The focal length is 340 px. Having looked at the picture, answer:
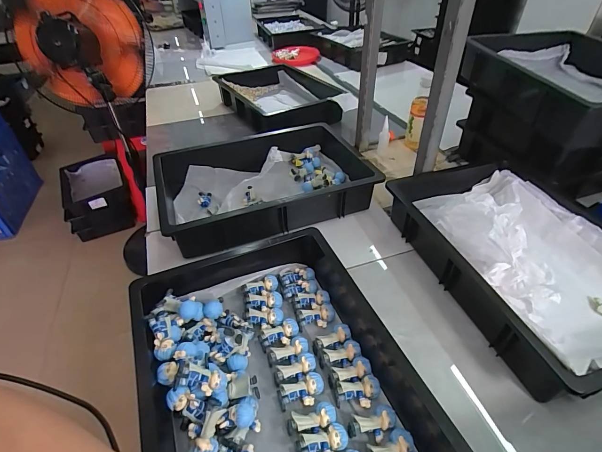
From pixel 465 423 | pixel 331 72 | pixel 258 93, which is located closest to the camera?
pixel 465 423

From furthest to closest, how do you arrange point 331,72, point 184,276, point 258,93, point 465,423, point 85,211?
point 85,211 > point 331,72 > point 258,93 > point 184,276 > point 465,423

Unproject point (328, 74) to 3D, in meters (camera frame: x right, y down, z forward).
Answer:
(0.121, -0.672, 1.505)

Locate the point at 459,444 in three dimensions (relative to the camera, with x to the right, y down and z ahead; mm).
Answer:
(160, 222, 345)

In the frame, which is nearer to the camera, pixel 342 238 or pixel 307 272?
pixel 307 272

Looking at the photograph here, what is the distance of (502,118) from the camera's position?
29.76 inches

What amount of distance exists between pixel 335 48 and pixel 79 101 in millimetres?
1137

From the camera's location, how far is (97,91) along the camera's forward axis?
125.7 cm

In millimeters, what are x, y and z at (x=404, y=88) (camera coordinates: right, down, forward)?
(489, -651, 1610)

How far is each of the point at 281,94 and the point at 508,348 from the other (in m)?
1.135

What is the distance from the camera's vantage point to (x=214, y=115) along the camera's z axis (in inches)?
49.17

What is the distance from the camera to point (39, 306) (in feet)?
5.849

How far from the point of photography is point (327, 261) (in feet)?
1.986

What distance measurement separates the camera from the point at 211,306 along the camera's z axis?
1.686 feet

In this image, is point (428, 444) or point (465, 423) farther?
point (465, 423)

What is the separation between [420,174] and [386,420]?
48.2cm

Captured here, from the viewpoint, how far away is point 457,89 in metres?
0.875

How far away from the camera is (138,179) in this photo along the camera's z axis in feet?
4.931

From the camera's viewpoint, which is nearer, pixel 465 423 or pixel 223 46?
pixel 465 423

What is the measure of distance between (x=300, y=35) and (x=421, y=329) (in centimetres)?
179.6

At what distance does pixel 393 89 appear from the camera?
1601 mm

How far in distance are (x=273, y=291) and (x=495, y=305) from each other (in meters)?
0.342

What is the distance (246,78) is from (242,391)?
3.933 ft
